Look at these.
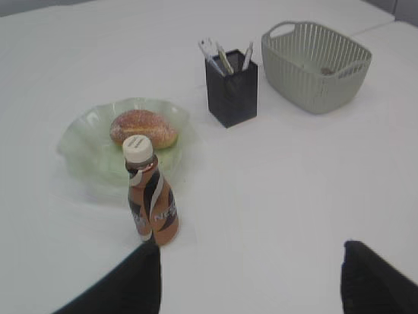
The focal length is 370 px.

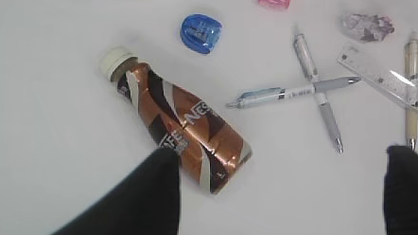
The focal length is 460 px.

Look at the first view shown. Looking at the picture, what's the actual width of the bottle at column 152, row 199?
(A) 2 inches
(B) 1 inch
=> A
